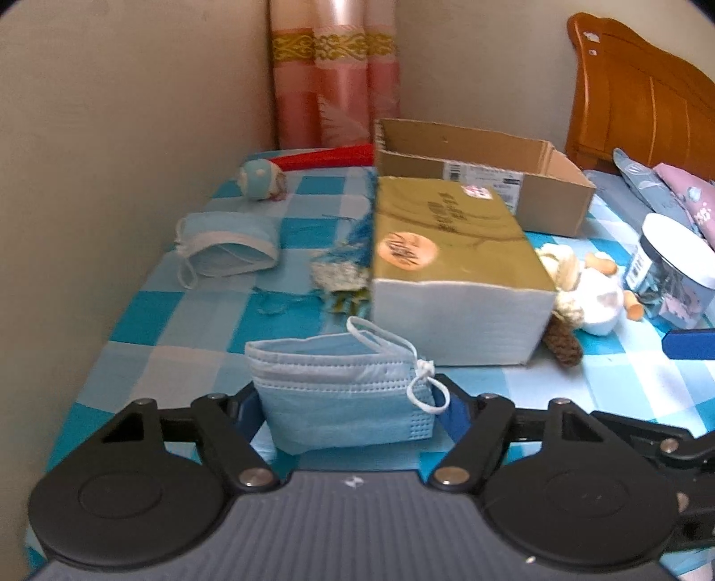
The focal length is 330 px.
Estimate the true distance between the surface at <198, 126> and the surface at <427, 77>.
92.5 centimetres
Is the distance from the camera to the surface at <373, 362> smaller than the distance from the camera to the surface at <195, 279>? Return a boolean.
True
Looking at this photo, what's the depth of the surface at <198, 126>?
31.6 centimetres
